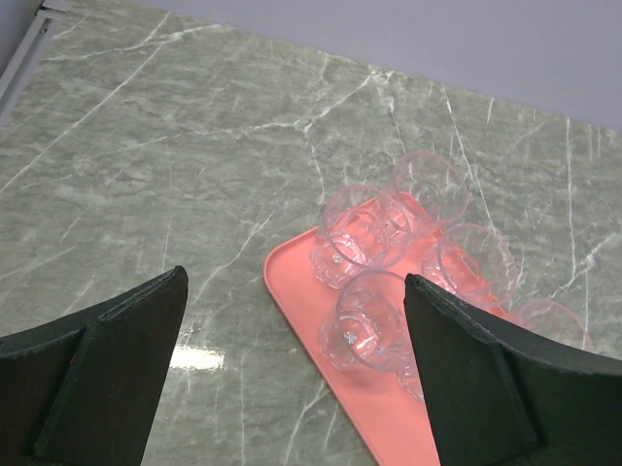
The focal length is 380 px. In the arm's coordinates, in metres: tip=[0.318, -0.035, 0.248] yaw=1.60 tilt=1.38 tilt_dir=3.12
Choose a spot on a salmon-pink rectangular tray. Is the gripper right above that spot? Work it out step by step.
Salmon-pink rectangular tray: at (390, 419)
Spot straight below the gripper: (238, 369)
Gap right in the picture ≈ 0.149 m
Gap up in the picture ≈ -0.039 m
Picture right, in the arm's axes = (cos(yaw), sin(yaw)) = (cos(1.60), sin(1.60)) = (-0.029, 1.000)
Picture up, in the arm's axes = (-sin(yaw), cos(yaw)) = (-1.000, -0.029)
Move = gap right · picture right + gap up · picture up = 0.149 · (-0.029, 1.000) + (-0.039) · (-1.000, -0.029) = (0.035, 0.150) m
Target = tip + move = (0.318, -0.035) + (0.035, 0.150) = (0.353, 0.115) m
Distance to move = √(0.035² + 0.150²) = 0.154 m
Lined up (within 0.02 m)? 0.154 ≥ 0.02, so no
